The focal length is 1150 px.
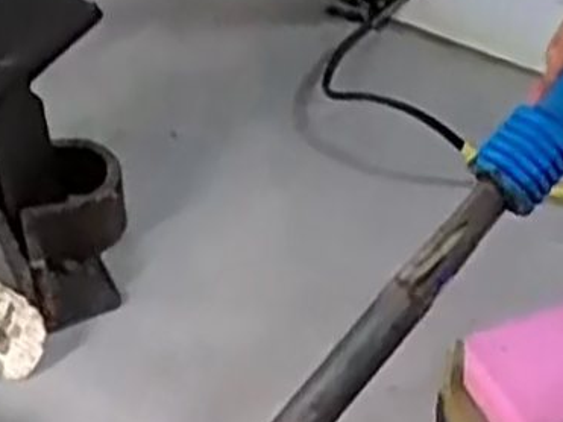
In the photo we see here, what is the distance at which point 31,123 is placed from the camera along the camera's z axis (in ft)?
1.79

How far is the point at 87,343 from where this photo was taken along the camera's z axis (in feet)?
1.70

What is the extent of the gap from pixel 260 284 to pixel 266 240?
25mm

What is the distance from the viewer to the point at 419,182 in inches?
23.07

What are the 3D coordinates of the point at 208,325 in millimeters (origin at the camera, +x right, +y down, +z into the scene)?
(-33, 52, 530)

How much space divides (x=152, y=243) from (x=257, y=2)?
0.853ft

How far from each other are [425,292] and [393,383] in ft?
0.47

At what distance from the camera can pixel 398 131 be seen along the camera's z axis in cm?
59.2

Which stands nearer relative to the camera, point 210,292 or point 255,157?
point 210,292

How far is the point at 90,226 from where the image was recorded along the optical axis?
0.54m

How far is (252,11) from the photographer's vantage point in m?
0.77

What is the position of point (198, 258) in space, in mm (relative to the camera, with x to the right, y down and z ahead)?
(-40, 23, 558)

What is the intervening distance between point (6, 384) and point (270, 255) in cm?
13.5

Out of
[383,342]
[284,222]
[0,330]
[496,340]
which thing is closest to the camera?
[383,342]

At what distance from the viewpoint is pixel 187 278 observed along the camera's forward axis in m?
0.55

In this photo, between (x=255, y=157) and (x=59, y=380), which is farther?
(x=255, y=157)

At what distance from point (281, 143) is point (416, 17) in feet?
0.46

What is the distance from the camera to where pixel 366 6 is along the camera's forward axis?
74.7 cm

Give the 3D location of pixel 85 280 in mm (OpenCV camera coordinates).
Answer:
(-91, 32, 546)

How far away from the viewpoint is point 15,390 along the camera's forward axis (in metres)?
0.50

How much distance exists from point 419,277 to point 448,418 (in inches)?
5.05

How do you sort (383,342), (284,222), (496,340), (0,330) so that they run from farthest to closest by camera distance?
(284,222) > (0,330) > (496,340) > (383,342)

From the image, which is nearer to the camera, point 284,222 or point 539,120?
point 539,120
